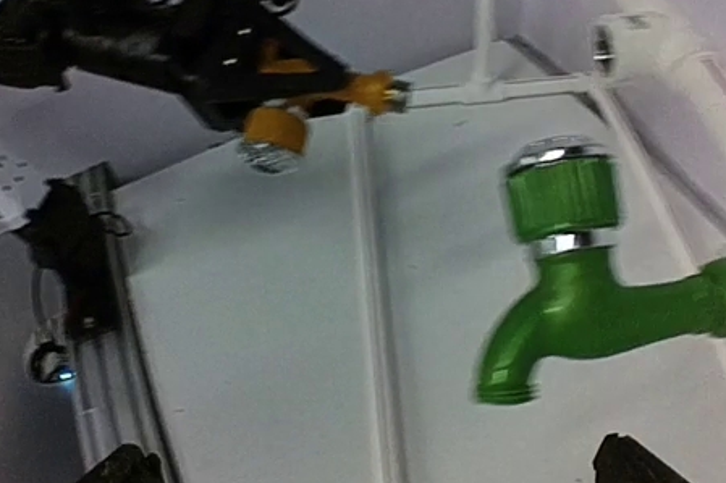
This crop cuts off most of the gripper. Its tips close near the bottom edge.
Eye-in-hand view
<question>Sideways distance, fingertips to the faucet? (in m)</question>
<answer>right 0.060</answer>
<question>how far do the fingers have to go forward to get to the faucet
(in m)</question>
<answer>0.062</answer>
